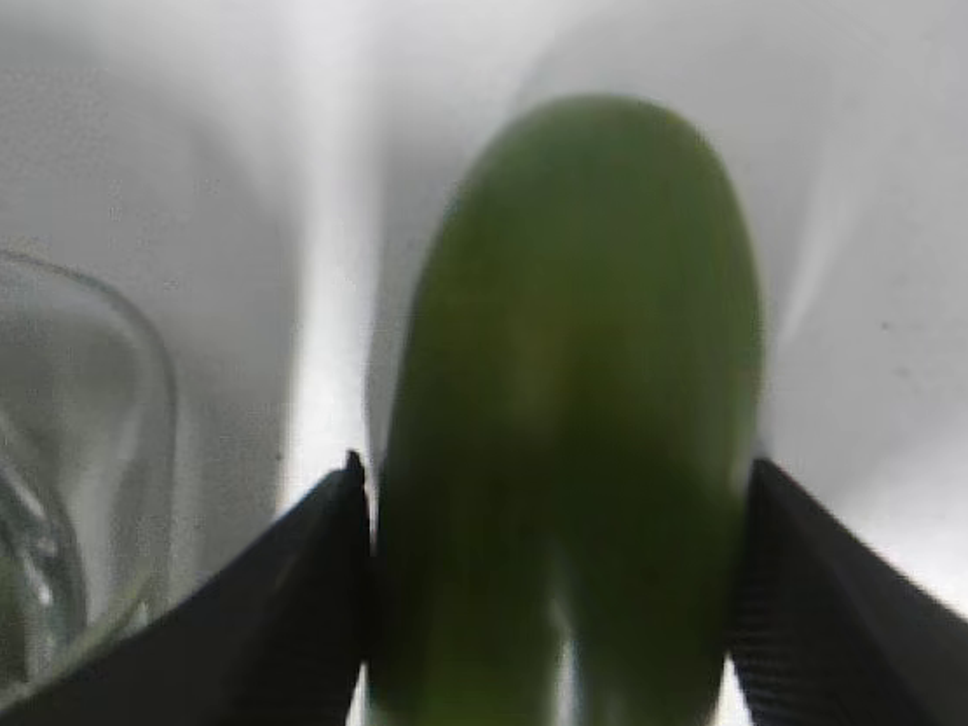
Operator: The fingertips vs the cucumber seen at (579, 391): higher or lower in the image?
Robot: lower
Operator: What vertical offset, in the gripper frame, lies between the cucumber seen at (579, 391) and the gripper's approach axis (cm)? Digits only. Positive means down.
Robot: -2.9
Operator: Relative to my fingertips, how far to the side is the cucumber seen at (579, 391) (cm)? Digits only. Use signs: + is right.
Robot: 0.3
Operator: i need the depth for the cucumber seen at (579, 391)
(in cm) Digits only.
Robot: 9.4
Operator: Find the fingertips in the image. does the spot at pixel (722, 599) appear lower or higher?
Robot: lower
